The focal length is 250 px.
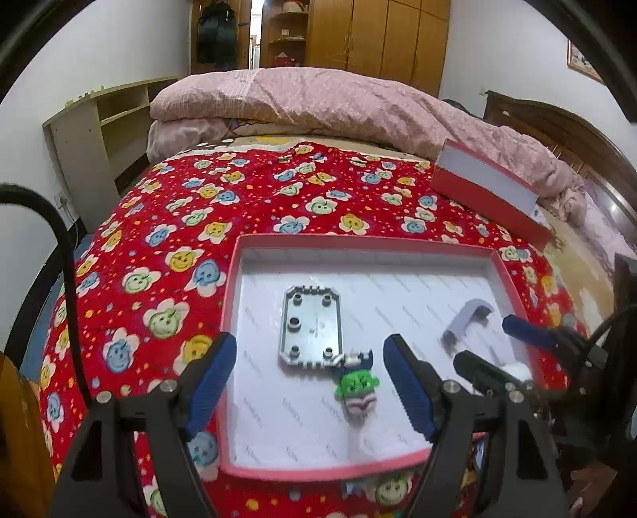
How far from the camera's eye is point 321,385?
0.531 feet

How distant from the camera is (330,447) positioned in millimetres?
135

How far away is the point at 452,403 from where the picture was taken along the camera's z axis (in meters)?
0.063

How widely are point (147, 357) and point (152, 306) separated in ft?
0.153

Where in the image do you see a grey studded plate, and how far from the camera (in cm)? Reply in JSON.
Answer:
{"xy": [313, 329], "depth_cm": 18.3}

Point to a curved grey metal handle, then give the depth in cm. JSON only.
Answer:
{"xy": [466, 319], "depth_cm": 18.5}

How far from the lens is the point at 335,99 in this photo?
1.844 ft

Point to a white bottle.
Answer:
(518, 371)

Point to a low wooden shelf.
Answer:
(100, 120)

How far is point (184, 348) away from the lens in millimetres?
166

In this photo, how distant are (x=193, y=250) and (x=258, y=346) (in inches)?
5.13

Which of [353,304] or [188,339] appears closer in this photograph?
[188,339]

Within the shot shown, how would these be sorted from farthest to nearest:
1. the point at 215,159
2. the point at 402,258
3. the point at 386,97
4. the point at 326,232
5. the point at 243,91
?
the point at 386,97 > the point at 243,91 > the point at 215,159 > the point at 326,232 > the point at 402,258

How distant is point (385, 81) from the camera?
0.666m

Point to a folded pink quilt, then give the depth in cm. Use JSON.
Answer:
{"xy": [319, 100], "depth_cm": 55.9}

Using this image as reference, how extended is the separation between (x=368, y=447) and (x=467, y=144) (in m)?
0.844

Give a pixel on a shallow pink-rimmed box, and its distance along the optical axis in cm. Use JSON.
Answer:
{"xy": [358, 241], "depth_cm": 21.1}

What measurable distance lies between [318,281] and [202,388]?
15.1cm

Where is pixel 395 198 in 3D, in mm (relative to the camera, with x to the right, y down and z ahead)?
(138, -116, 356)

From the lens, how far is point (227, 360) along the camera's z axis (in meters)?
0.105

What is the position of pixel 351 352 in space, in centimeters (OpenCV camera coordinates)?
(3.2, 6.0, 17.5)

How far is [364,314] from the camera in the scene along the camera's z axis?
0.658ft

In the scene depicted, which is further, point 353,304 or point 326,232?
point 326,232
